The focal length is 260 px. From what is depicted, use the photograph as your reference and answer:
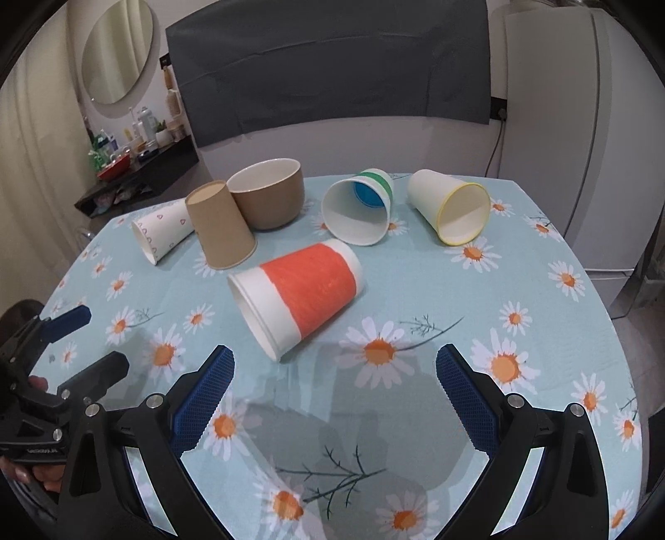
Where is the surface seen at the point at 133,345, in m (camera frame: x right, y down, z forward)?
(-0.220, 0.077, 0.211)

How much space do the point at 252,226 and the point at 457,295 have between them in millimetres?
250

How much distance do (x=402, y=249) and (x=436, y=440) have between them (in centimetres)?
19.2

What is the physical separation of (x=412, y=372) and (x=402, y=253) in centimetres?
13.2

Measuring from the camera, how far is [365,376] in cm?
17.5

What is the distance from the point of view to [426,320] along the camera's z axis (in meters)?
0.201

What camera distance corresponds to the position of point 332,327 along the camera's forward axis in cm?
20.8

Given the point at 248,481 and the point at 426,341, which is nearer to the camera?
the point at 248,481

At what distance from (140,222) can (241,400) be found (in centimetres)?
27.1

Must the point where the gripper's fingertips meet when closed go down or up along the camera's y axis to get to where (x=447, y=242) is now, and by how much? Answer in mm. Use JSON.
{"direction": "up", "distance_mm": 73}

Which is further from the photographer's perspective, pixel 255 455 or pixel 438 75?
pixel 438 75

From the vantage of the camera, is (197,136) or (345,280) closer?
(345,280)

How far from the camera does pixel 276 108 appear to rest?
76.0 cm

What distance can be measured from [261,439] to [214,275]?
0.629 feet

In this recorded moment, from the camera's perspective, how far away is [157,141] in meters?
0.798

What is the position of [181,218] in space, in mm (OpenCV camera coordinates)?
(-215, -82, 312)

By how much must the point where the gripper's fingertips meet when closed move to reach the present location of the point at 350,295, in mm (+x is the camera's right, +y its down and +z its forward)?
(13, -22, 66)

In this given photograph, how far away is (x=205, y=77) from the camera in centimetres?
65.9

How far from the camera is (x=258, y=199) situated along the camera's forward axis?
0.269 meters

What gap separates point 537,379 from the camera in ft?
0.467

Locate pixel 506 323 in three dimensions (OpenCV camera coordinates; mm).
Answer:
(154, 42, 184)

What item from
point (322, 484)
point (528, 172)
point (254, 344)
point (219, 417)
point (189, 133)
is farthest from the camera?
point (189, 133)

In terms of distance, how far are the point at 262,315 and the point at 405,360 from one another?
10.9cm

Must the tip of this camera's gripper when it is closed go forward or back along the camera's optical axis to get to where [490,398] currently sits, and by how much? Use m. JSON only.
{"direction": "back", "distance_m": 0.063}

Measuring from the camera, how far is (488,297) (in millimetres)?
207

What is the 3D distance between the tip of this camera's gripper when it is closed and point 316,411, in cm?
6.7

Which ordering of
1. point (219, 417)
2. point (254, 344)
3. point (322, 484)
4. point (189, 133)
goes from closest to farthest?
point (322, 484)
point (219, 417)
point (254, 344)
point (189, 133)
